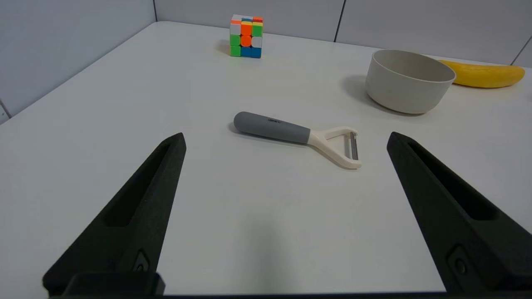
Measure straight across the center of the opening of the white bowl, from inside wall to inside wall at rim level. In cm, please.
roughly 10 centimeters

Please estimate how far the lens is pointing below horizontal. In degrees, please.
roughly 40°

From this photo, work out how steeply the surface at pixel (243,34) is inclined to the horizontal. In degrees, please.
roughly 88°

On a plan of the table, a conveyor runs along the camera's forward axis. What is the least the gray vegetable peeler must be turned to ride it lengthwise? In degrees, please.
roughly 85°

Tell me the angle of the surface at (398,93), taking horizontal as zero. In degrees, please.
roughly 81°

